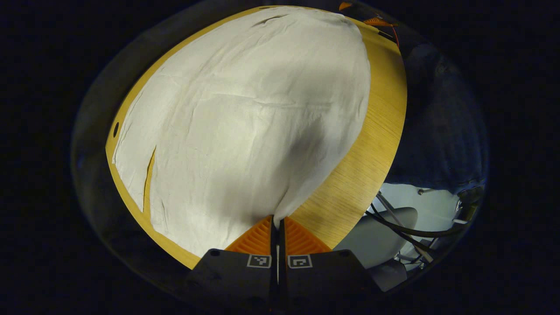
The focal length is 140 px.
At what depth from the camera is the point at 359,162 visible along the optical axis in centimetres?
11.8

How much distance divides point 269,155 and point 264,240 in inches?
3.35

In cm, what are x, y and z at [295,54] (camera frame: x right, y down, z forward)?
(2.0, -15.1, 12.7)

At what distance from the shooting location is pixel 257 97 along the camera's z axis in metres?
0.13

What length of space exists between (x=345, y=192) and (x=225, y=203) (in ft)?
0.41

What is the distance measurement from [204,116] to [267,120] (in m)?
0.08

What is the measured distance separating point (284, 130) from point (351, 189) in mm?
90

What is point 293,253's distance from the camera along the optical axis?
0.07 m

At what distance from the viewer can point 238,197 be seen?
135mm

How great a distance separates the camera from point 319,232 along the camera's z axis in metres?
0.12

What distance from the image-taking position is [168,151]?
0.15 meters

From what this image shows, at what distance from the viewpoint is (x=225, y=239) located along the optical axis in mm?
136

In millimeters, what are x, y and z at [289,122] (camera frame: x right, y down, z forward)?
(9, -40, 127)

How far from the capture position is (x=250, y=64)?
0.448ft
